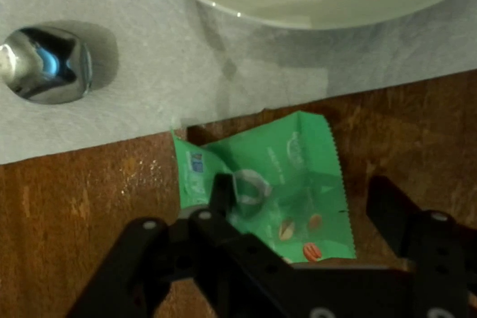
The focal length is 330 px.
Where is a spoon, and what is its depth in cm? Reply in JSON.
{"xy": [48, 65], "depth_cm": 15.1}
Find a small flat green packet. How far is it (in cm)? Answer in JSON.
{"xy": [294, 173], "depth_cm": 16.3}
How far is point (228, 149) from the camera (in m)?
0.168
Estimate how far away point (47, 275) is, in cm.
20.6
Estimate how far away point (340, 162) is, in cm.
17.7
